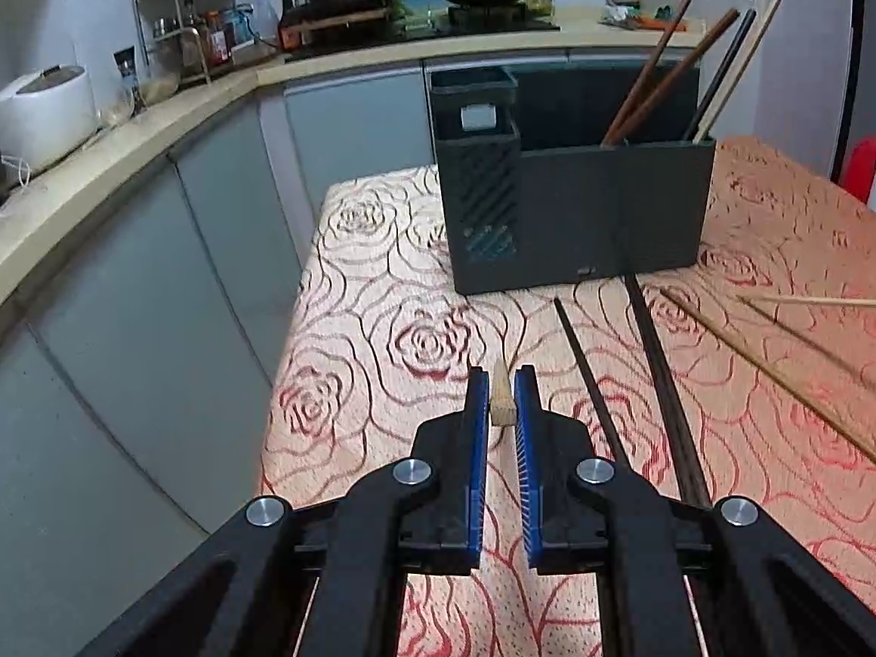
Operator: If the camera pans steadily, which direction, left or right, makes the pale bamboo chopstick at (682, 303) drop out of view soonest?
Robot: left
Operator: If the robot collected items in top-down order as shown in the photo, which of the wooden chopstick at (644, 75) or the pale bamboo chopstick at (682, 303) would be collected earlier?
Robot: the wooden chopstick
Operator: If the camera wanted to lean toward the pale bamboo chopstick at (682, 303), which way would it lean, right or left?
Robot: right
